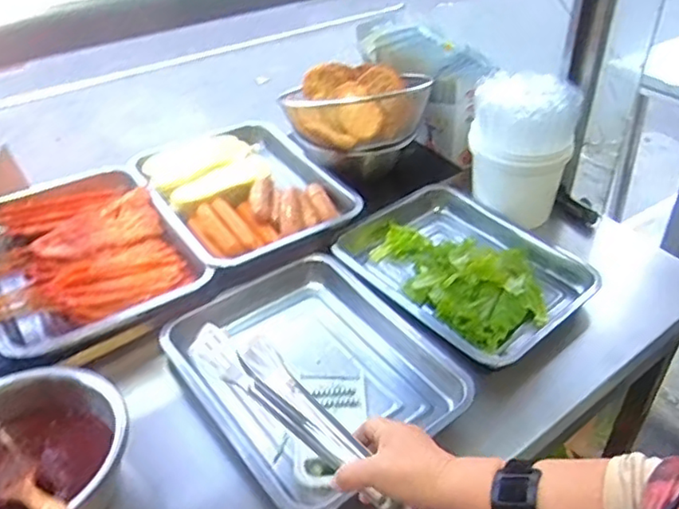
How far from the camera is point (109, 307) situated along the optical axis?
2.656ft

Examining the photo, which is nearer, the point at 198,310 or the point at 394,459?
the point at 394,459

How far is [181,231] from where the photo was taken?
3.018 feet

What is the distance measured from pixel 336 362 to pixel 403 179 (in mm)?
531

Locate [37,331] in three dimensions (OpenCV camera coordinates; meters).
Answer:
(-0.376, 0.098, 0.841)

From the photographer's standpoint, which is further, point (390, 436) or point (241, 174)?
point (241, 174)

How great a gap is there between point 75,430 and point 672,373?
1531 millimetres

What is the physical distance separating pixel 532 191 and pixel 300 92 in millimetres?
434

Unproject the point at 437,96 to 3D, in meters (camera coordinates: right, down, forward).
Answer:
(0.174, -0.276, 1.064)

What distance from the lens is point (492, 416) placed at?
75.1cm

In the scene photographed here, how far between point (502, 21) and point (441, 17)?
155 millimetres

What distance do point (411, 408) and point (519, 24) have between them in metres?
0.706

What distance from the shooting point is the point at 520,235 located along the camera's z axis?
0.948 metres

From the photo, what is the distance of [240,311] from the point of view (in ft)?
2.847

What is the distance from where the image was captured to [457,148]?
1.097 metres

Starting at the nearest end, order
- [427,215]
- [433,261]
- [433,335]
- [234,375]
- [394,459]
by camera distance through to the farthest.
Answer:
1. [394,459]
2. [234,375]
3. [433,335]
4. [433,261]
5. [427,215]

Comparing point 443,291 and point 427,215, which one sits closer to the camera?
point 443,291

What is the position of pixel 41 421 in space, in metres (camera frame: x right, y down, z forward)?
(-0.324, 0.185, 0.730)

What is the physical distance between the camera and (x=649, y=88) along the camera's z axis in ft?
5.323

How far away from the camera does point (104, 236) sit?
3.026 feet

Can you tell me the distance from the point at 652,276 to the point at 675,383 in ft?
2.984

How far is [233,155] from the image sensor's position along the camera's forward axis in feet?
3.498

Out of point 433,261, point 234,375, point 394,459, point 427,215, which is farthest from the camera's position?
point 427,215
